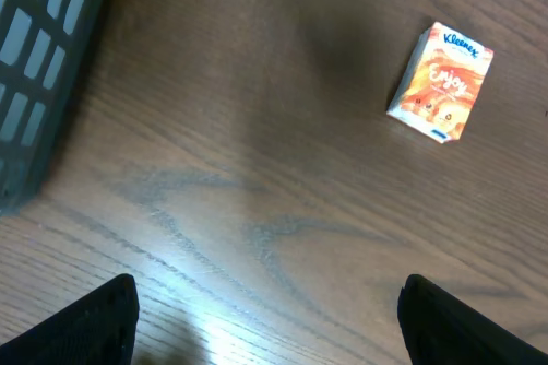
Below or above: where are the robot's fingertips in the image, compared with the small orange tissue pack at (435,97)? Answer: below
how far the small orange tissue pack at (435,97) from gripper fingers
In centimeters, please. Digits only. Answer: 21.1
